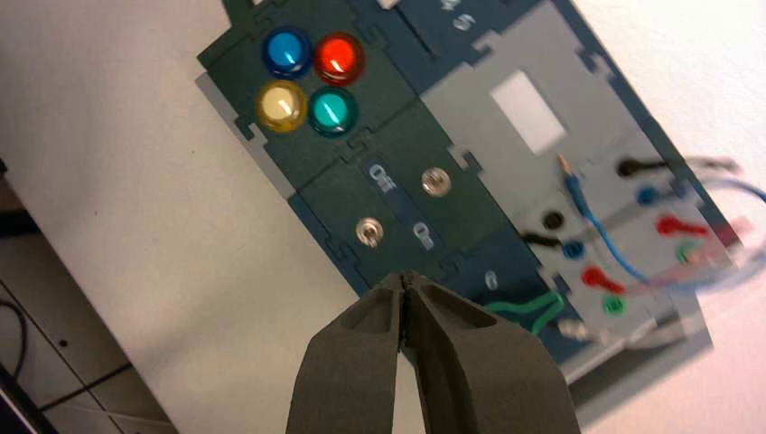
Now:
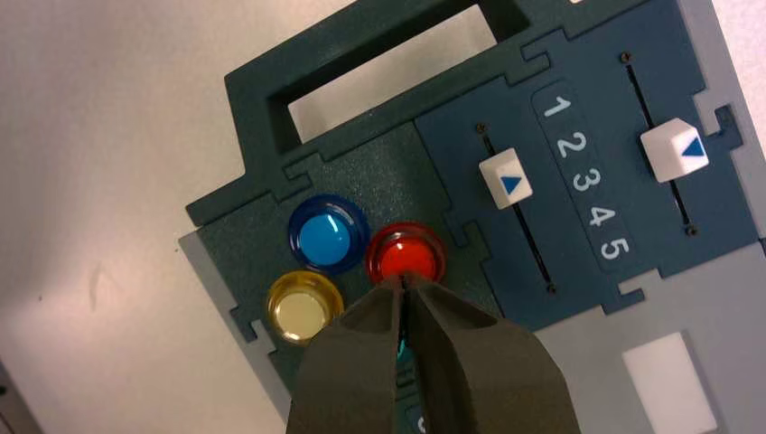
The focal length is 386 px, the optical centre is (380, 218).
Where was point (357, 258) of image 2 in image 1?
[307, 62]
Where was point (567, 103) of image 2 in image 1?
out of view
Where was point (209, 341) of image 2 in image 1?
[226, 219]
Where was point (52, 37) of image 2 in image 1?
[89, 15]
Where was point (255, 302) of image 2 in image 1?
[249, 109]
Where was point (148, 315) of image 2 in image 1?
[178, 208]
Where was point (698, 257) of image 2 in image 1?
[516, 16]
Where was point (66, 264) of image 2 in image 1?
[113, 181]
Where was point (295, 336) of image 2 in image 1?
[277, 117]
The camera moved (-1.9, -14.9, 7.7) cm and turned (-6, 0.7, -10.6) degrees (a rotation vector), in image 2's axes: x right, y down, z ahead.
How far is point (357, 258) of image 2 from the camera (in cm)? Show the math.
Match in image 1: (307, 62)
Lens distortion: small
With the camera's turn undone = (307, 62) rotated by (6, -0.7, 10.6) degrees = (334, 0)
Disparity in y = 0 − 258 = -258 px
Pixels from centre = 0 − 218 = -218 px
Depth = (focal length × move down − pixels from centre × move ahead) / disparity = (386 × (-14.9) − (-218) × 7.7) / (-258) = (-5751.4 − (-1678.6)) / (-258) = -4072.8 / (-258) = 15.8 cm
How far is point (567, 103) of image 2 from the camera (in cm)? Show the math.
Match in image 1: out of view, so can't triangulate
Depth ≈ 14.2 cm
